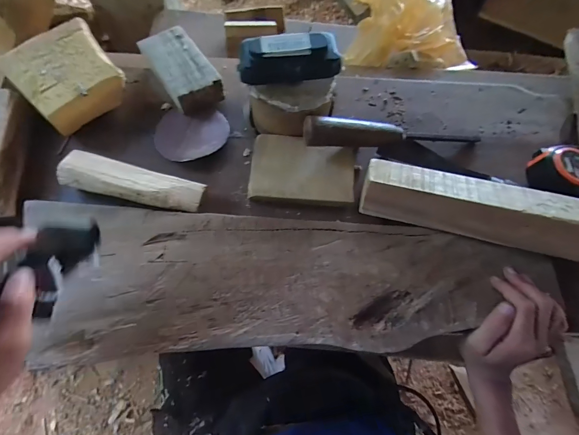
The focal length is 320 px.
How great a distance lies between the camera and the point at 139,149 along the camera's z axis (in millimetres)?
405

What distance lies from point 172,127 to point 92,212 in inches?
5.79

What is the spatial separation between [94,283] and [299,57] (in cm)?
30.9

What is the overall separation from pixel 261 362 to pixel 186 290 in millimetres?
591

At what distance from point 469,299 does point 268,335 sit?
0.207 m

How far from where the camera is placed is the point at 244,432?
361 millimetres

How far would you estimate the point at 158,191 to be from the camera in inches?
13.83

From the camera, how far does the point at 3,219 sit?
0.350 metres

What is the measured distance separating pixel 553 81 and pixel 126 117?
599mm

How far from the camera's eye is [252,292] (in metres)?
0.323

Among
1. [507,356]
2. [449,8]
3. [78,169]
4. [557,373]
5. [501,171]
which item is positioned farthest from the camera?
[557,373]

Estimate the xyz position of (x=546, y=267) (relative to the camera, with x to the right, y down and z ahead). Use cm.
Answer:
(26.9, 5.2, 33.6)

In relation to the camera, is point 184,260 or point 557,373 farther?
point 557,373

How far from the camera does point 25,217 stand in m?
0.344

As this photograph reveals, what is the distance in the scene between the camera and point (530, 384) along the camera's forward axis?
3.255 feet

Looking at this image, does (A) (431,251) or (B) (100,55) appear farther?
(B) (100,55)

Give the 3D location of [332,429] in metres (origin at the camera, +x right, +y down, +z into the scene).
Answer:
(0.046, 0.224, 0.339)

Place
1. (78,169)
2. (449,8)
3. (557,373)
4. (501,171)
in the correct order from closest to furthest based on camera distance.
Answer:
(78,169) < (501,171) < (449,8) < (557,373)

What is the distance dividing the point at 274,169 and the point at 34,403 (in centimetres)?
116.5

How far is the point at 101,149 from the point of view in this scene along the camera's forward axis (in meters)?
0.401

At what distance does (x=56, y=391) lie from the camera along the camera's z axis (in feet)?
3.259

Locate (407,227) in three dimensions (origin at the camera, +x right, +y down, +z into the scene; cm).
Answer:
(13.0, 1.1, 35.2)
